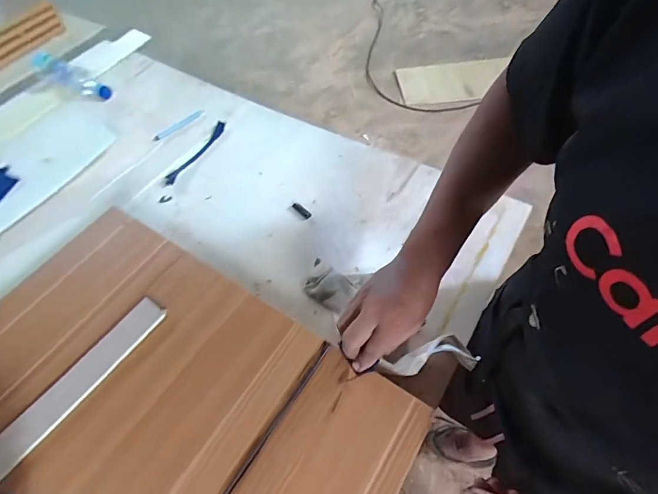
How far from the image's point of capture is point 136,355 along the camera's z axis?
20.34 inches

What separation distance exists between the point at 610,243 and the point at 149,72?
47.87 inches

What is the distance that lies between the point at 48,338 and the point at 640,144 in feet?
2.230

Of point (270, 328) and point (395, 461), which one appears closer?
point (395, 461)

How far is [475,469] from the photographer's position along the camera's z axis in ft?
4.200

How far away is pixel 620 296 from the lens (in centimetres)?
21.9

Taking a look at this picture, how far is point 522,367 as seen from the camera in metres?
0.387

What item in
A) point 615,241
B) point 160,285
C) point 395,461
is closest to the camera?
point 615,241

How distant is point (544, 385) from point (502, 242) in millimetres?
444

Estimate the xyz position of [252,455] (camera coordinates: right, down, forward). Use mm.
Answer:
(-90, 244, 443)

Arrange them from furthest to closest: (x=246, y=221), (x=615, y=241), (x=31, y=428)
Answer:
(x=246, y=221), (x=31, y=428), (x=615, y=241)

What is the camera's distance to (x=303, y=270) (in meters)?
0.698

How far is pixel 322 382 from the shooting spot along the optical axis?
480 millimetres

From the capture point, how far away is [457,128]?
7.733 ft

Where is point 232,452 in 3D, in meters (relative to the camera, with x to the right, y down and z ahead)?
(-0.114, 0.242, 0.446)

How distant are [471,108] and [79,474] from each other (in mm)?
2589

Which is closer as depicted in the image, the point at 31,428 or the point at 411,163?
the point at 31,428

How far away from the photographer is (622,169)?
0.692 feet

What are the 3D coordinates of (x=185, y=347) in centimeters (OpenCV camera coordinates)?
(-20.0, 13.9, 52.5)

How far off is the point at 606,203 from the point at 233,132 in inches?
32.70

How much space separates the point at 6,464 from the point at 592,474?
0.632 meters

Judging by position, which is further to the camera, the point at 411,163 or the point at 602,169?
the point at 411,163

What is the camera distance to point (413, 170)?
30.88 inches
